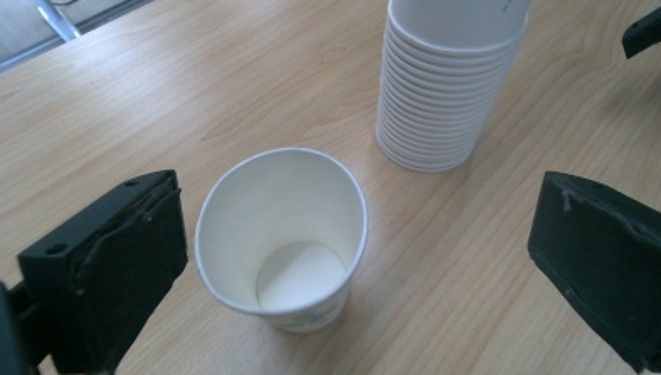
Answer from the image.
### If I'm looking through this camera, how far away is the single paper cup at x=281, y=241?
22.5 cm

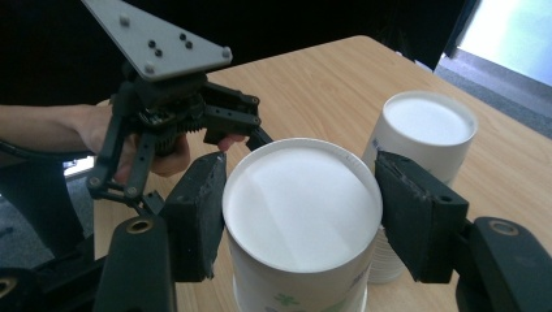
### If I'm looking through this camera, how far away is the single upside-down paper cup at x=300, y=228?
8.0 cm

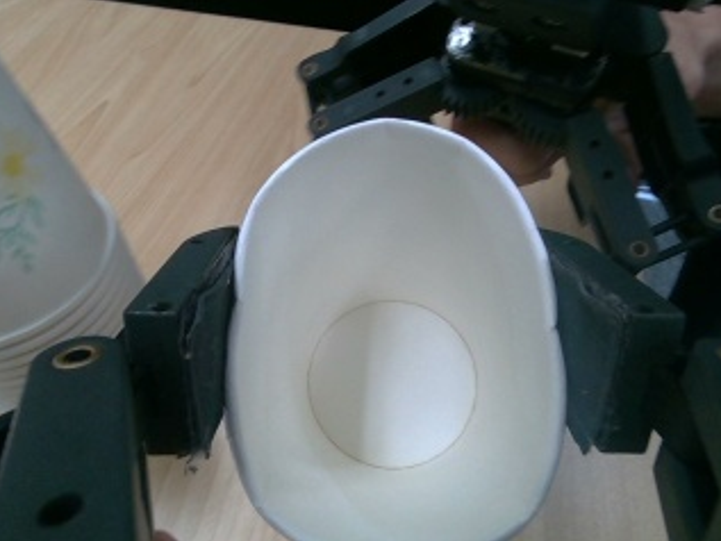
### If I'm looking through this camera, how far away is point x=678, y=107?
14.9 cm

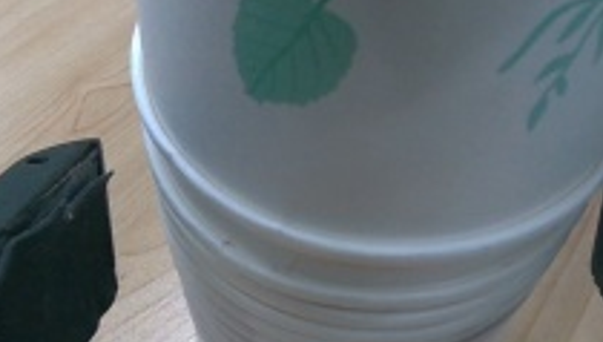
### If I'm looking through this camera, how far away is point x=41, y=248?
7.9 cm

